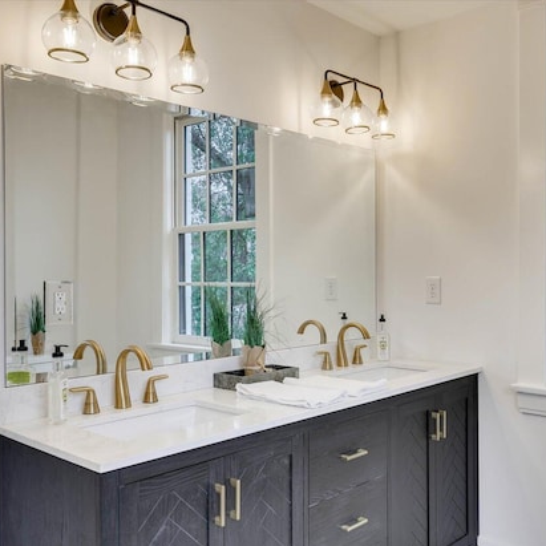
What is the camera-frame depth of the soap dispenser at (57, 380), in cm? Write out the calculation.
Opposite edges: (57, 345), (57, 423)
Physical span parallel to the image plane ≈ 21.0 cm
Span in the image = 423 - 345 = 78 px
Focal length ≈ 610 px
Distance = focal length · physical span / span in the image = 610 · 21.0 / 78 = 164.2 cm
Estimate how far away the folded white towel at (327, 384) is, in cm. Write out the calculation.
Opposite edges: (282, 381), (383, 387)
Physical span parallel to the image plane ≈ 35.0 cm
Span in the image = √((383 - 282)² + (387 - 381)²) = 101 px
Distance = focal length · physical span / span in the image = 610 · 35.0 / 101 = 211.4 cm
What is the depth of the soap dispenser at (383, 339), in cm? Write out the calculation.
Opposite edges: (382, 313), (384, 360)
Physical span parallel to the image plane ≈ 21.4 cm
Span in the image = √((384 - 382)² + (360 - 313)²) = 47 px
Distance = focal length · physical span / span in the image = 610 · 21.4 / 47 = 277.7 cm
